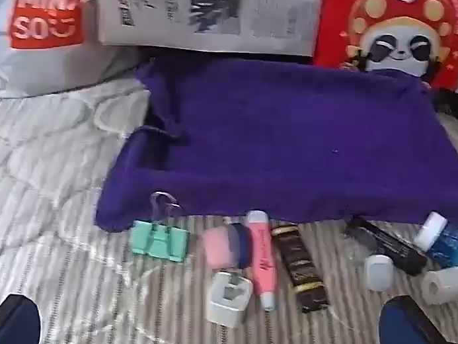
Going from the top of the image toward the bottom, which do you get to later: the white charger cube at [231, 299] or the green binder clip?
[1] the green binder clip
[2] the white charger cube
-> 2
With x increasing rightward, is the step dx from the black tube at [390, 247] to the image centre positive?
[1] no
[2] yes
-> 1
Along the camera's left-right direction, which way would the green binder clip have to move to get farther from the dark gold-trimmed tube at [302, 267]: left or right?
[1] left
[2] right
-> 1
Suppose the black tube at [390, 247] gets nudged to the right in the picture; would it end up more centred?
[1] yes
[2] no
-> 2
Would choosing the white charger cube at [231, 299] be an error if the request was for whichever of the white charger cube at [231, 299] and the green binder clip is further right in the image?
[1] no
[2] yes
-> 1
